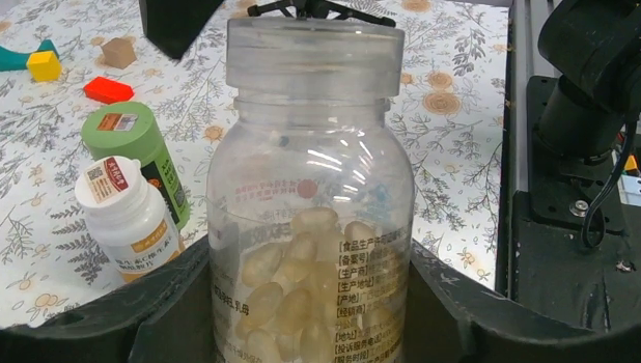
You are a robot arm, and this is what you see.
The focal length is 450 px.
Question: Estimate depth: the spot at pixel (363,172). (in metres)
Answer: 0.091 metres.

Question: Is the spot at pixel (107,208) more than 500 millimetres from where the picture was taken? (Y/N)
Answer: N.

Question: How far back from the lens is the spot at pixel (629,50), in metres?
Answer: 0.298 metres.

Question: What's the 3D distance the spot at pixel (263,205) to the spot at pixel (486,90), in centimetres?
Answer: 45.5 centimetres.

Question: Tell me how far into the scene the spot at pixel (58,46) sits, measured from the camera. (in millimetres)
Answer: 580 millimetres.

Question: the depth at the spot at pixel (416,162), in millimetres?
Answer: 421 millimetres.

